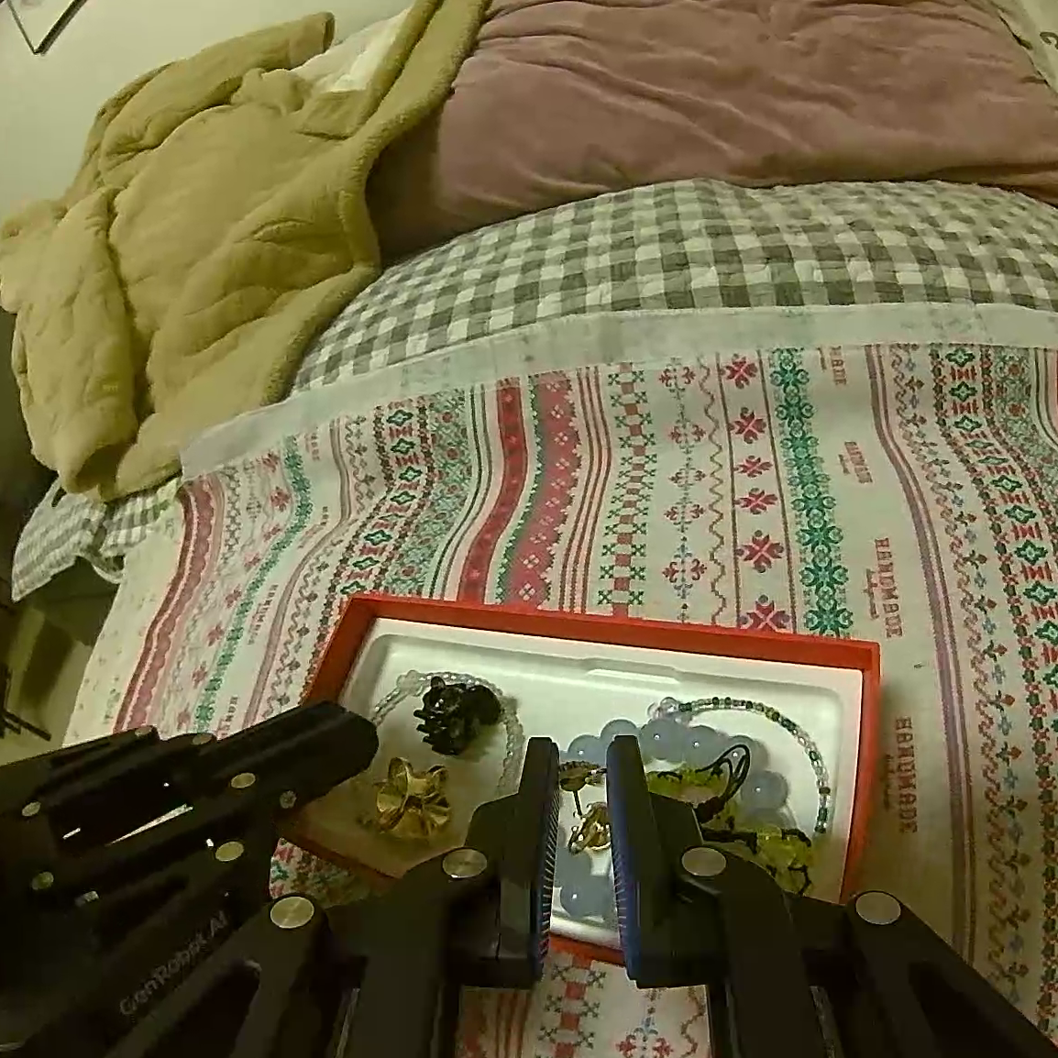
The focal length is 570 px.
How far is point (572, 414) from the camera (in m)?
0.288
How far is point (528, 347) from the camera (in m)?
0.286
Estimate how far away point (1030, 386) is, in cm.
20.6
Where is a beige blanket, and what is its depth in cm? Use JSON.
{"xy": [207, 236], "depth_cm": 44.8}
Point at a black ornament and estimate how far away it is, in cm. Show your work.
Position in the image: (452, 716)
Opposite edges: (423, 701), (480, 729)
Size in the image = √((480 − 423)² + (729 − 701)²) = 64 px
Physical size ≈ 2.1 cm
Depth = focal length × physical size / size in the image = 570 × 2.1 / 64 = 18.7 cm
